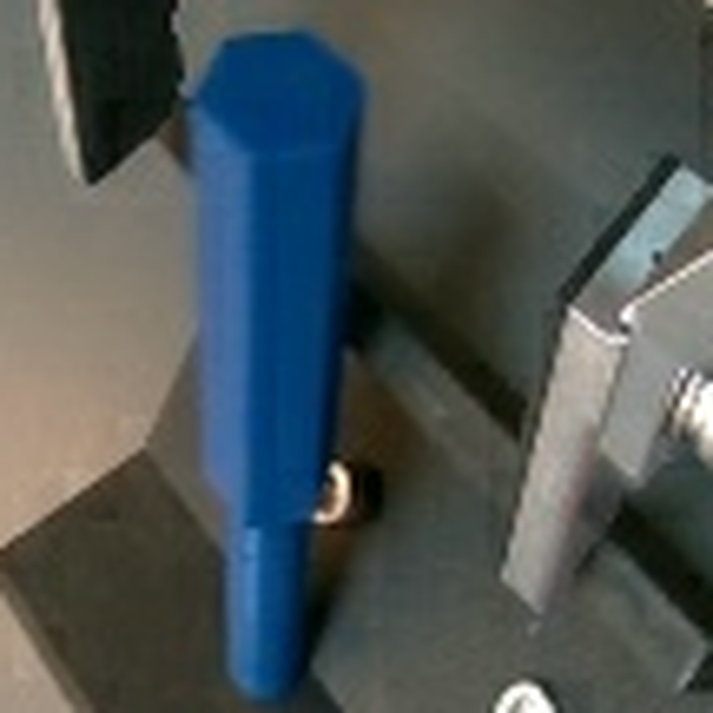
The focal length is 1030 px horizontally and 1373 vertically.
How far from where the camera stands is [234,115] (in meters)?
0.130

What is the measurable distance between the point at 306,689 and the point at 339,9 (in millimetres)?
109

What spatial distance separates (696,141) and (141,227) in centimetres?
12.7

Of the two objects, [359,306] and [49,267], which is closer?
[359,306]

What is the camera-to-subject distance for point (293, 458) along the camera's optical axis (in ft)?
0.521

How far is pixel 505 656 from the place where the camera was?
186 millimetres

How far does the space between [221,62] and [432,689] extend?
0.324ft

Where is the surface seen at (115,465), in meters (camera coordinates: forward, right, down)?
(0.247, -0.059, 0.020)

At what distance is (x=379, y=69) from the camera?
22.4cm

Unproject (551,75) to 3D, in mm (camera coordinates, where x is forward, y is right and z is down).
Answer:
(205, 36, -39)

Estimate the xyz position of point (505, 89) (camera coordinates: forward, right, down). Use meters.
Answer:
(0.209, 0.028, -0.038)

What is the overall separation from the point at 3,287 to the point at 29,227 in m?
0.015

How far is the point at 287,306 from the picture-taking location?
14.1 centimetres

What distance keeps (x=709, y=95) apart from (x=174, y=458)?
12.0 cm

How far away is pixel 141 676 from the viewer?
19.8cm

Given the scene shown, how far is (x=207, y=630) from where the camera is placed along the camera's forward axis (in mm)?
207

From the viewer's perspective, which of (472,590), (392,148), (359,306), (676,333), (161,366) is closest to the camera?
(676,333)

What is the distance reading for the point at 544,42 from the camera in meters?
0.207

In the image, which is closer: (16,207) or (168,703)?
(168,703)

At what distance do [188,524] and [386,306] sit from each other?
0.081m

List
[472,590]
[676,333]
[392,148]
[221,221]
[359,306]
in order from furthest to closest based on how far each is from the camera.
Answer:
[392,148], [472,590], [359,306], [221,221], [676,333]

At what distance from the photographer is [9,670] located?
25.6 centimetres
